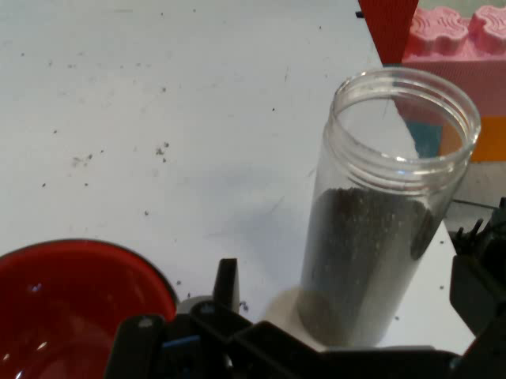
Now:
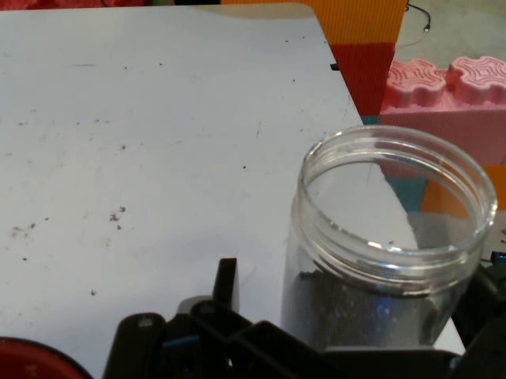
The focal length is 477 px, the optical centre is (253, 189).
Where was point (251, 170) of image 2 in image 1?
[279, 112]
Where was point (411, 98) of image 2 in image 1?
[433, 46]
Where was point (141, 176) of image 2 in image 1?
[181, 116]
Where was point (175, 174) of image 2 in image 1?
[211, 114]
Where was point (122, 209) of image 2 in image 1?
[166, 145]
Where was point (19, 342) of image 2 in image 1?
[99, 243]
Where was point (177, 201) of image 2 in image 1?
[214, 139]
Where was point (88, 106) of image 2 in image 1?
[130, 51]
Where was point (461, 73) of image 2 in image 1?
[484, 22]
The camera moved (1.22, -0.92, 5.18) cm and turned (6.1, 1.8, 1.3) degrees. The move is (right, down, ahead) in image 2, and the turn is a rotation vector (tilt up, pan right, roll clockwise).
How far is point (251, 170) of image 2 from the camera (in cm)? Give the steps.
Same point in image 1: (279, 112)
Lens distortion: small
With the camera's turn undone = (279, 112) rotated by (-6.1, -1.8, -1.3) degrees = (263, 163)
Shift in x = 263 - 251 = 12 px
Pixels from centre = 263 - 253 = 10 px
Depth = (focal length * move right - pixels from centre * move ahead) / shift = (477 * 1.22 - 10 * 5.18) / 12 = (581.94 - 51.8) / 12 = 530.14 / 12 = 44.2 cm
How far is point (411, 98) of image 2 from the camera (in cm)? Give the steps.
Same point in image 1: (433, 46)
Lens distortion: small
With the camera's turn undone = (433, 46) rotated by (-6.1, -1.8, -1.3) degrees = (409, 97)
Shift in x = 409 - 411 = -2 px, too small to triangulate
Depth: about 94.1 cm
